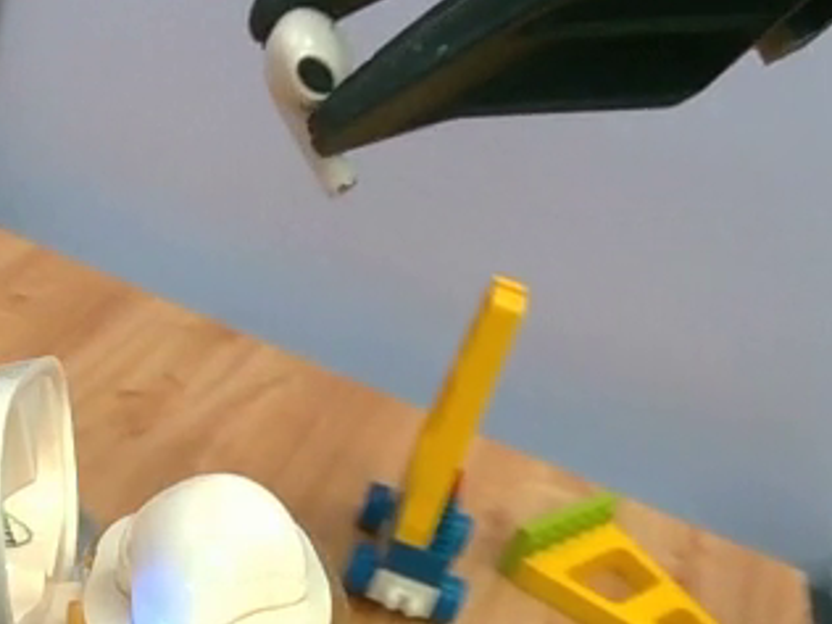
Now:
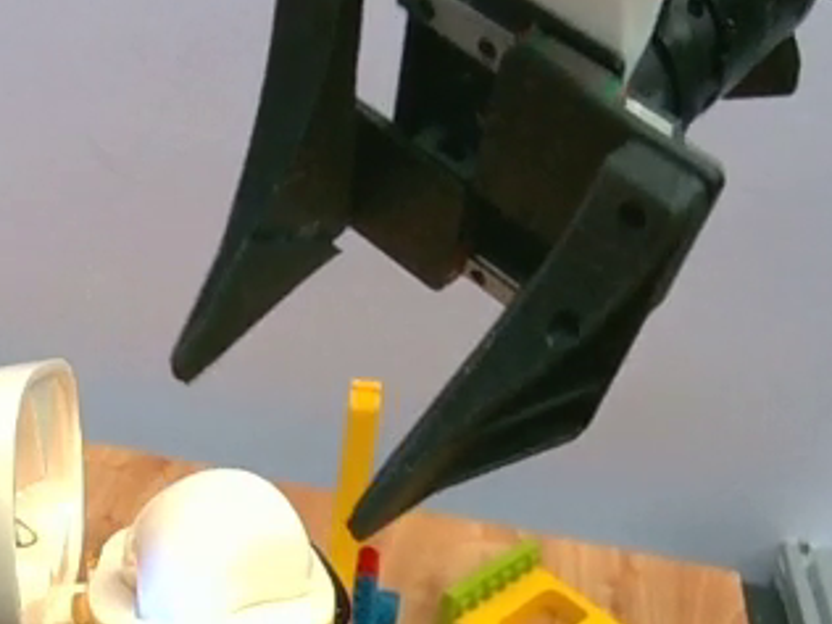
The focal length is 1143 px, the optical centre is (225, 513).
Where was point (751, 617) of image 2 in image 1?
[814, 620]
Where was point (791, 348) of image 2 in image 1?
out of view
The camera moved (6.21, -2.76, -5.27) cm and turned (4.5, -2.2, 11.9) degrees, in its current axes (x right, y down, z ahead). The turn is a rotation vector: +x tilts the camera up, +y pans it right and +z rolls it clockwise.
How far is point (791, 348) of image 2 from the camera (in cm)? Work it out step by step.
Same point in image 1: out of view, so can't triangulate
Estimated depth ≈ 77.7 cm
